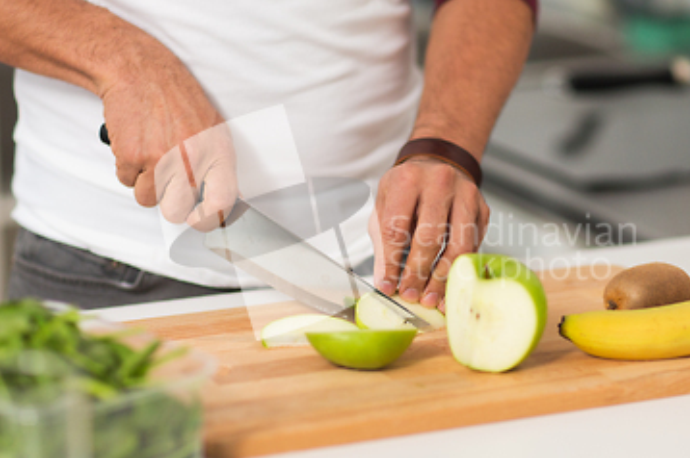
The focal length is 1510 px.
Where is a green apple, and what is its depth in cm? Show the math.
Location: (494, 312)
Edge pixels: (490, 254), (498, 372)
Apparent span = sqrt((498 - 490)^2 + (372 - 254)^2) = 118 px
Physical span ≈ 8.0 cm
Distance = focal length * physical span / apparent span = 1510 * 8.0 / 118 = 102.4 cm
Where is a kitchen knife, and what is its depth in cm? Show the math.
Location: (288, 262)
Edge pixels: (99, 135), (430, 328)
Apparent span = sqrt((430 - 99)^2 + (328 - 135)^2) = 383 px
Physical span ≈ 29.1 cm
Distance = focal length * physical span / apparent span = 1510 * 29.1 / 383 = 114.7 cm
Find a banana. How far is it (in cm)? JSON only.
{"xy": [663, 330], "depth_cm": 104.2}
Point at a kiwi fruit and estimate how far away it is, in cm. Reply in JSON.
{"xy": [648, 287], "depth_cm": 109.6}
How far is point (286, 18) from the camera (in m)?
1.240
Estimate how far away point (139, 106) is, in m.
1.113
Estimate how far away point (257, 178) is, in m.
1.220
